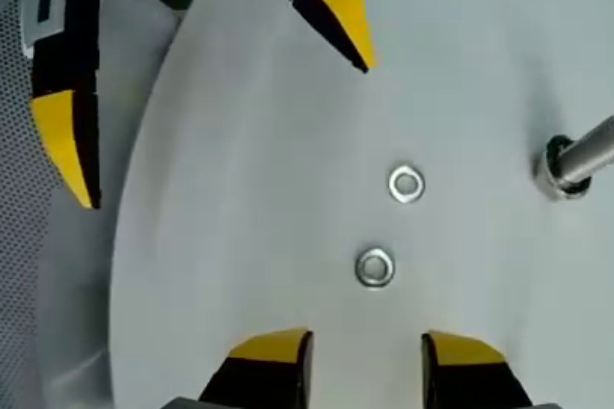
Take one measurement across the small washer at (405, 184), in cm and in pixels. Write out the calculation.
Actual span ≈ 2.0 cm
Endpoints: (405, 165), (405, 202)
Apparent span = 202 - 165 = 37 px
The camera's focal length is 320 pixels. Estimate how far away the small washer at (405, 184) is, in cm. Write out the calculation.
Depth = focal length × actual span / apparent span = 320 × 2.0 / 37 = 17.3 cm
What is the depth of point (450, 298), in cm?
14.8
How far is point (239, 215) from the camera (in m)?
0.160
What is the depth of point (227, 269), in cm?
15.3
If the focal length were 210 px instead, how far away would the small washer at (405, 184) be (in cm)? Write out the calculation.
Depth = focal length × actual span / apparent span = 210 × 2.0 / 37 = 11.4 cm
